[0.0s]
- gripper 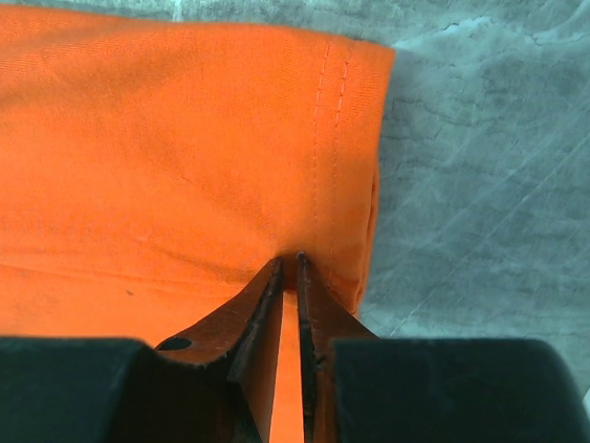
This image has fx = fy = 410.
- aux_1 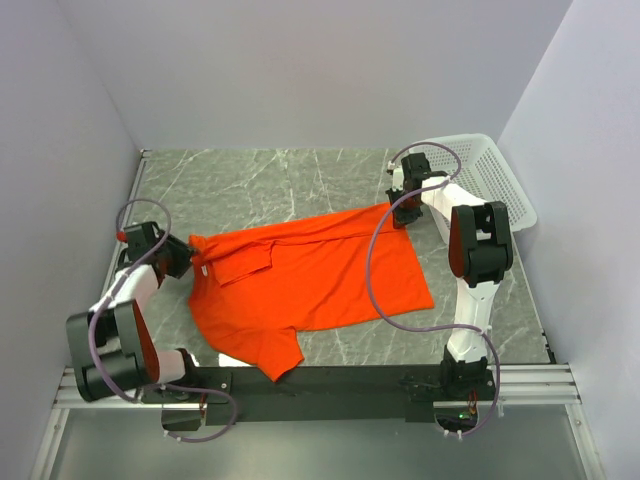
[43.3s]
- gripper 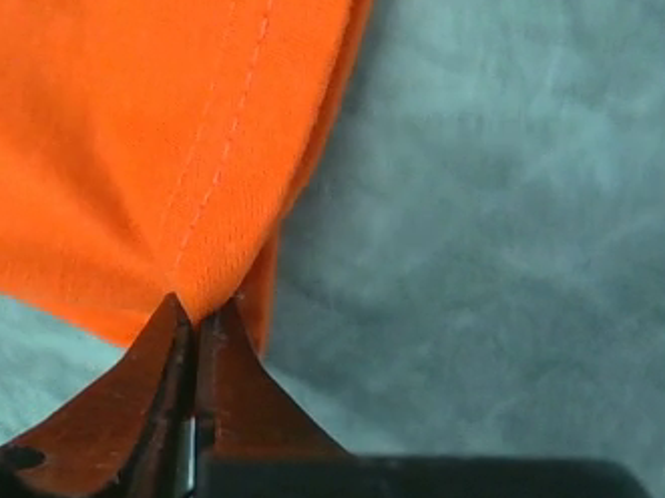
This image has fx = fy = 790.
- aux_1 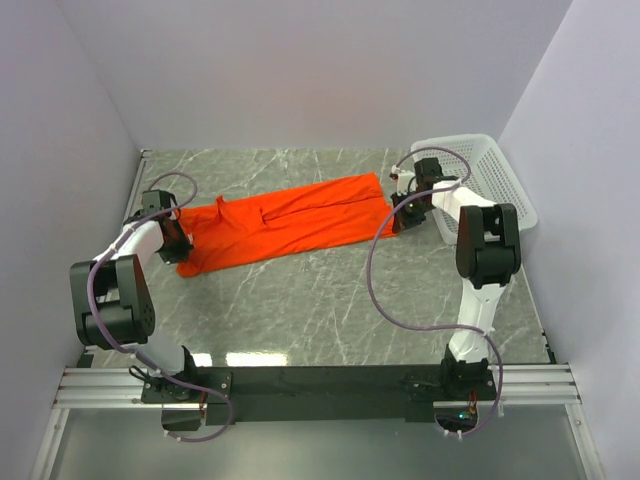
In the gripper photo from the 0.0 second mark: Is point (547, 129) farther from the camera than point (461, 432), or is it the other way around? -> point (547, 129)
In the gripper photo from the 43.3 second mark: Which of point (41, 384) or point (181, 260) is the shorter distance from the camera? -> point (181, 260)
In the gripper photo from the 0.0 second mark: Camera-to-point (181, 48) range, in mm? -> 115 mm
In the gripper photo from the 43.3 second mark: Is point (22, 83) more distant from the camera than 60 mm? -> yes
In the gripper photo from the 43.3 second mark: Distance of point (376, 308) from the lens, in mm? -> 147 mm
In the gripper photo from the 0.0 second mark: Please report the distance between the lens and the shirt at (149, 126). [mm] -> 129 mm
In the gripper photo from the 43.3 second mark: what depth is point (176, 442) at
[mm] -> 80 mm
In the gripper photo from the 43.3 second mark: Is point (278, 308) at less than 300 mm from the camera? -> yes
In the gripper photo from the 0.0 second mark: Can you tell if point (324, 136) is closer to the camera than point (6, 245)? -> yes
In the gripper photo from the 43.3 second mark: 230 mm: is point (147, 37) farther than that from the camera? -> no
